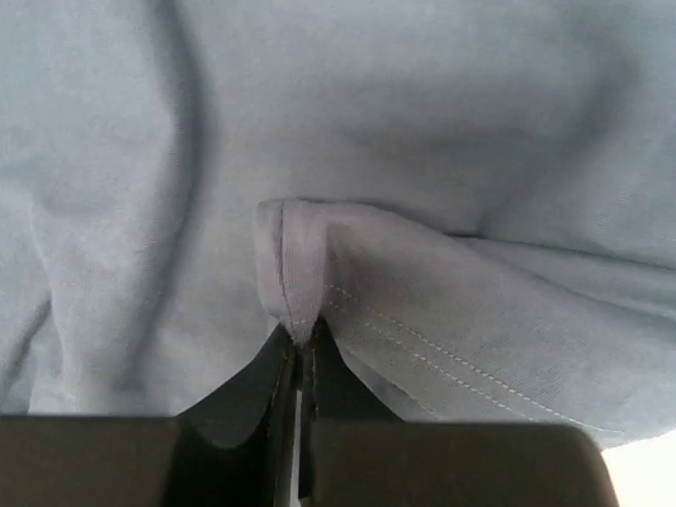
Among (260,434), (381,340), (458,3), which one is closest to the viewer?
(260,434)

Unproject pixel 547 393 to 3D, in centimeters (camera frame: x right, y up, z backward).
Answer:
(5.9, -4.0, -14.0)

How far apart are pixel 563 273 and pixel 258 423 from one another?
0.098m

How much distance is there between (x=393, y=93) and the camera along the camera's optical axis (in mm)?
130

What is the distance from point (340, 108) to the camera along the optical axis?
134 mm

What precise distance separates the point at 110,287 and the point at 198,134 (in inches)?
2.03

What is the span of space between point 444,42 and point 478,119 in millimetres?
21

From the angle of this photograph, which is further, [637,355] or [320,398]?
[637,355]

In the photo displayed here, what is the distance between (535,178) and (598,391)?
0.062 meters

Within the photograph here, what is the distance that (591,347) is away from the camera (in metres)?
0.134

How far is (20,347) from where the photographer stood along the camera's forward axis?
162mm

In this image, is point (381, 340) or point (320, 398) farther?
point (381, 340)

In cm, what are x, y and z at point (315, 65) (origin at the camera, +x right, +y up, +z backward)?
(-0.6, 4.9, -13.1)

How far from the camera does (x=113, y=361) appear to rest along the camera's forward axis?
154mm

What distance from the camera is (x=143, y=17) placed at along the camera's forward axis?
129 mm

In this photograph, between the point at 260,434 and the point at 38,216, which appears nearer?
the point at 260,434

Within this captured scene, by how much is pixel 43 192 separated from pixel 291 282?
0.260 feet

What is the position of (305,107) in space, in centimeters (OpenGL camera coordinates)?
(-0.9, 3.9, -13.6)

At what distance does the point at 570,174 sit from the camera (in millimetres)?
130

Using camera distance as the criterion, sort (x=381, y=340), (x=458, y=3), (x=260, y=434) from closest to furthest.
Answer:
1. (x=260, y=434)
2. (x=458, y=3)
3. (x=381, y=340)

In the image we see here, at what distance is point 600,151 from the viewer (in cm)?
12.7

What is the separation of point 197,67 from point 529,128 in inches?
3.52

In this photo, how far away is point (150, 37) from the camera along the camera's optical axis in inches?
5.14
